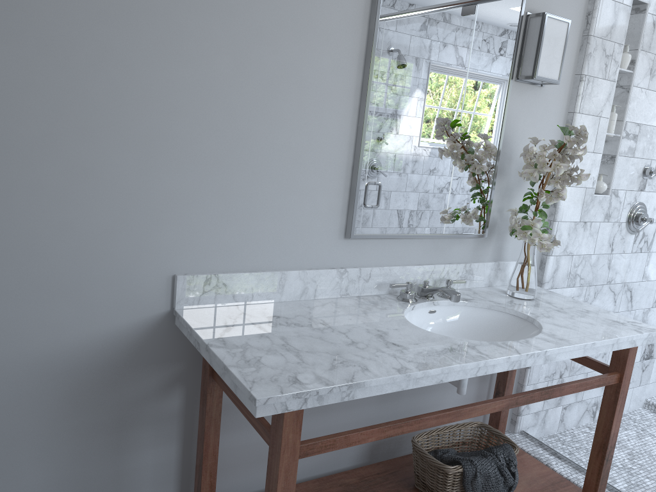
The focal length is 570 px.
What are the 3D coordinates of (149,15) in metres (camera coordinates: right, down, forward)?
(-0.49, -0.63, 1.55)

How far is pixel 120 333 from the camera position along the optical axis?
1.71 metres

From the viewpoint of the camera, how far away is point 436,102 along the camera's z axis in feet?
6.88

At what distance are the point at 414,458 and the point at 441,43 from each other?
61.1 inches

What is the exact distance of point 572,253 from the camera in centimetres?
504

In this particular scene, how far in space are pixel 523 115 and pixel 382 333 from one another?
1223 mm

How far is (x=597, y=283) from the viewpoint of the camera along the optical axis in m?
4.90

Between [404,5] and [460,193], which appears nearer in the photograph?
[404,5]

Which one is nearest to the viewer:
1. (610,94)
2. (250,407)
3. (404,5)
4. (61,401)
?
(250,407)

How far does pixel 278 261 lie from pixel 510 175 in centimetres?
112

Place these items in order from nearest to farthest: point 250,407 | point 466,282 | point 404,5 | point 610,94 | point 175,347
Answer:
1. point 250,407
2. point 175,347
3. point 404,5
4. point 466,282
5. point 610,94

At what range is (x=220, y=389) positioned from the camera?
5.96ft

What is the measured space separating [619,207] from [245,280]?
4301 millimetres

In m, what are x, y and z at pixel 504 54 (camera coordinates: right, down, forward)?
(0.69, -0.75, 2.22)

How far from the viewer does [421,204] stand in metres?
2.17

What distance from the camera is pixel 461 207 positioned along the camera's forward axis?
89.9 inches

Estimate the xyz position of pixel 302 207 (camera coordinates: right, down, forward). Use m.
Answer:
(-0.09, -0.13, 1.93)

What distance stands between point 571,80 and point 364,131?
3.71 ft

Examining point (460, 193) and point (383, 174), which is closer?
point (383, 174)

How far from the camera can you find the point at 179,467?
192cm

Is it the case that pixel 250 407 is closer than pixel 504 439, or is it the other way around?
pixel 250 407

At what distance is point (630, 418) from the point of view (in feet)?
15.4

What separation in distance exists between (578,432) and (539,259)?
111 inches
